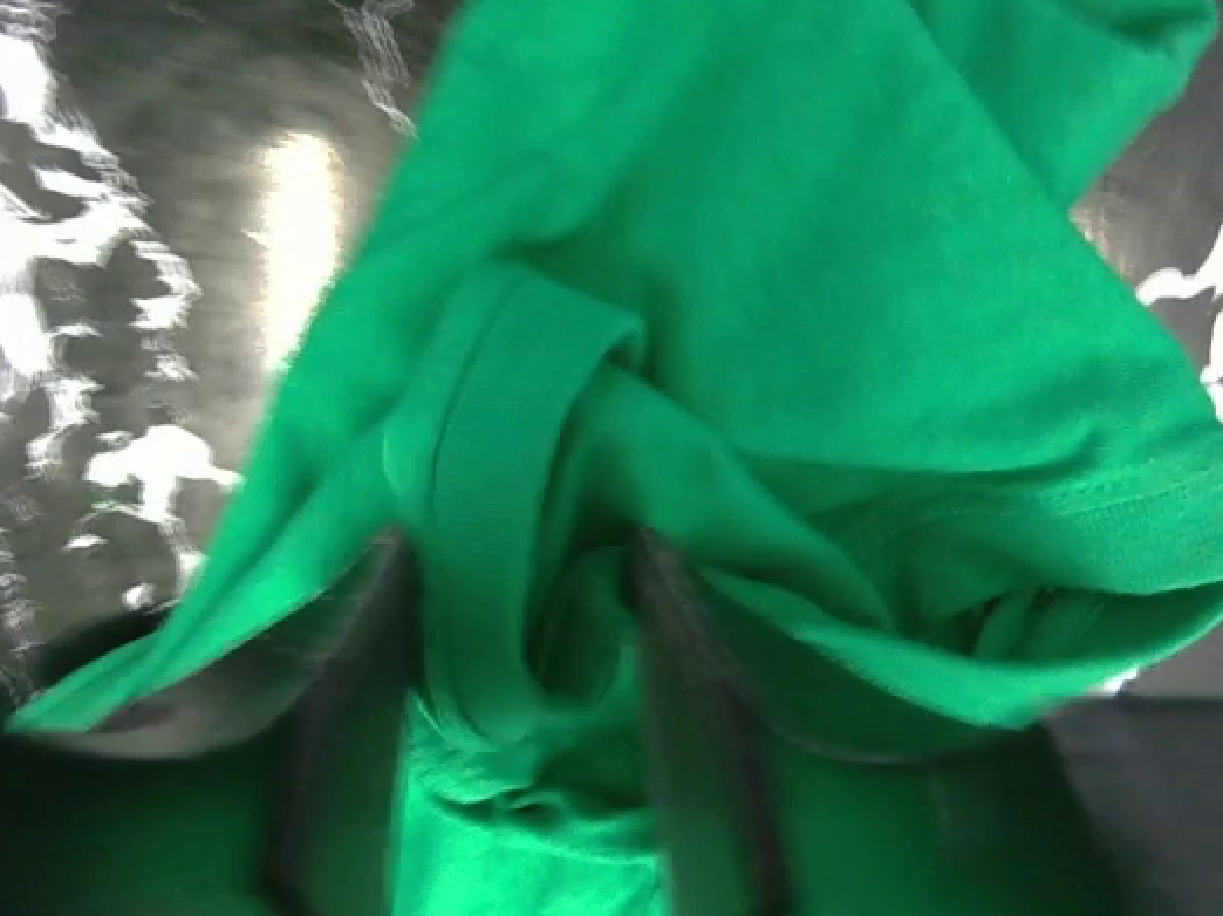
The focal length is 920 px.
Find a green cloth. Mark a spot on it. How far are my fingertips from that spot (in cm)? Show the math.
Where the fingertips would meet: pixel (521, 544), depth ≈ 14.9 cm
Green cloth: pixel (722, 272), depth ≈ 13.1 cm
Forward = object depth - fingertip depth = 13.1 - 14.9 = -1.8 cm
Right of the fingertips ≈ 2.9 cm
Down from the fingertips ≈ -4.1 cm
Distance = √(forward² + right² + down²) = √((-1.8)² + 2.9² + (-4.1)²) = 5.3 cm
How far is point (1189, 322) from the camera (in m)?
0.152
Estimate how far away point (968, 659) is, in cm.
14.7
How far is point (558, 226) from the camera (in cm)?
13.5
